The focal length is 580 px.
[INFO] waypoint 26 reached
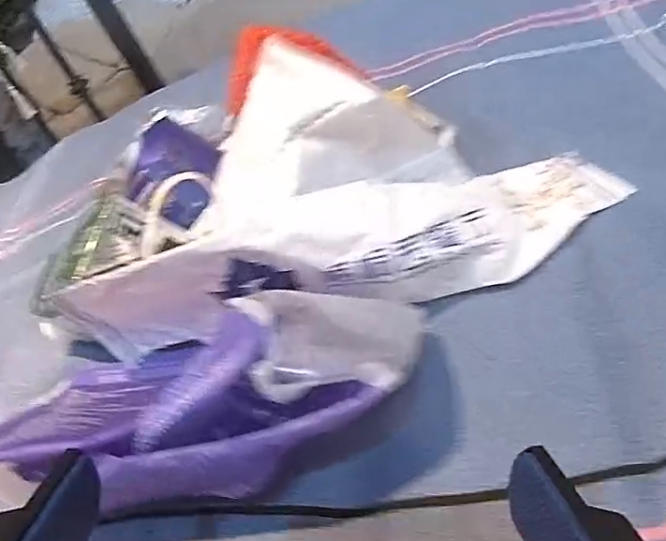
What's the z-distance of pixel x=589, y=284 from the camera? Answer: 0.181 m.
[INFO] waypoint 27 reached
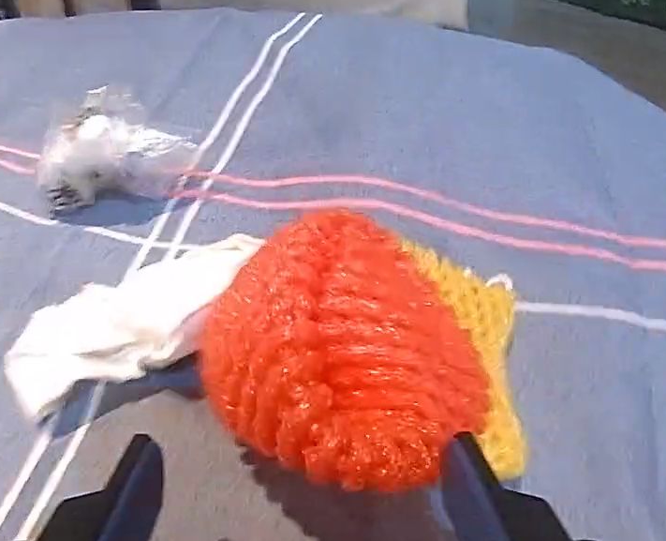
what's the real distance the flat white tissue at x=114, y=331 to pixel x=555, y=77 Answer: 0.307 m.
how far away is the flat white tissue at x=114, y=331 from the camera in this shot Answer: 0.183 m.
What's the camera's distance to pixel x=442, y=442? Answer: 0.128 m.
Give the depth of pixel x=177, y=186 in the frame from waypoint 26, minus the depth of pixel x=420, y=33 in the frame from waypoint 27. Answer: -0.152 m.
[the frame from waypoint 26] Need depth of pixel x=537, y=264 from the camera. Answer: 0.193 m.
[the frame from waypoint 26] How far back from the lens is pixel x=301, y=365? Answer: 0.144 m.
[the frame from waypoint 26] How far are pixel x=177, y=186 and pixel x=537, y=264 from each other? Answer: 0.143 m.
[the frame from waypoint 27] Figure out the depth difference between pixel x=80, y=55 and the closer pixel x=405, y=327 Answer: 0.235 m.
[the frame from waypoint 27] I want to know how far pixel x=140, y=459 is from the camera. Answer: 0.101 m.
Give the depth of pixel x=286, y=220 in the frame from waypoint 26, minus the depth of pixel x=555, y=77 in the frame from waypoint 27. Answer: -0.159 m.
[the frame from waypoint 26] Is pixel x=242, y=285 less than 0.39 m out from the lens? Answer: Yep.
